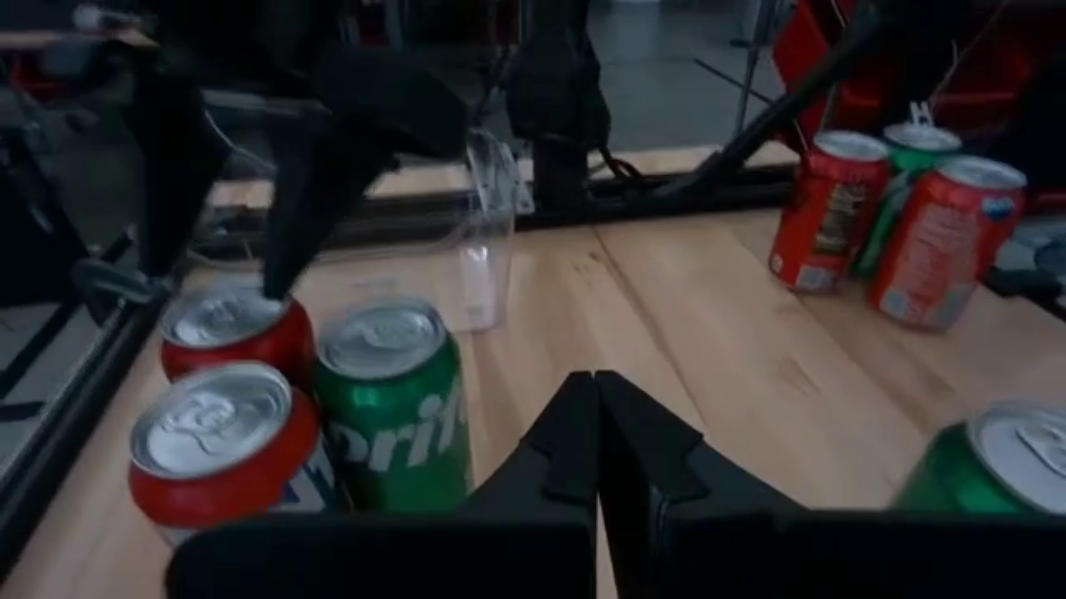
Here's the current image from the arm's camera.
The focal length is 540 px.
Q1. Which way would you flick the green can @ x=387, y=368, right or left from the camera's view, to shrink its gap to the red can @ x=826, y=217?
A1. right

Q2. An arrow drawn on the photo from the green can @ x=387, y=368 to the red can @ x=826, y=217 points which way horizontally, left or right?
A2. right

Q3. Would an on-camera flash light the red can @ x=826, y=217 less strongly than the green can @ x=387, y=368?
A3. yes

